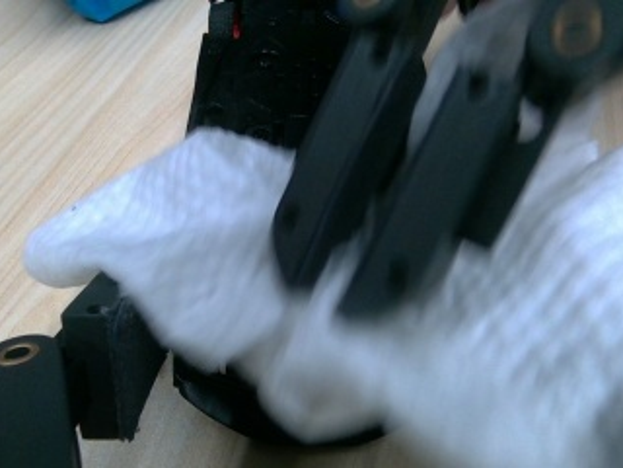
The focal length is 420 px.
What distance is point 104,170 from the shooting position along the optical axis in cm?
14.8

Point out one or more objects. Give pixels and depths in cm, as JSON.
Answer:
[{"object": "wipe", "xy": [185, 225], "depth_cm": 7.2}]

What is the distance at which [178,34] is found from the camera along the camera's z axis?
19.0 cm

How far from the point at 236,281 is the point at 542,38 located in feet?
0.163

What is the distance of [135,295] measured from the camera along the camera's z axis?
69mm

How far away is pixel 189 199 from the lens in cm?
7.5

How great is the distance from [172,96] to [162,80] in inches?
0.45

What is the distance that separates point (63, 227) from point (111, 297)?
0.067ft

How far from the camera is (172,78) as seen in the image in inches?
6.85

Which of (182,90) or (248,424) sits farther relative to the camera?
(182,90)

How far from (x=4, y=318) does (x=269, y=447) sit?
8.7 cm

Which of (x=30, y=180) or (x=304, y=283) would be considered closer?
(x=304, y=283)

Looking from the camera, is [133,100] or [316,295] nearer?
[316,295]

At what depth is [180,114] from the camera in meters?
0.162

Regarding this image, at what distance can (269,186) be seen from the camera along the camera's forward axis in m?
0.074

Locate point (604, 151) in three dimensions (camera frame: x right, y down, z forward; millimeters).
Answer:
(97, -27, 148)

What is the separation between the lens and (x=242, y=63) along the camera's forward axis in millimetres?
110

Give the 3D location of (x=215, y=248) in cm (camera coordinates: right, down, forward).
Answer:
(-1.5, 0.2, 6.6)
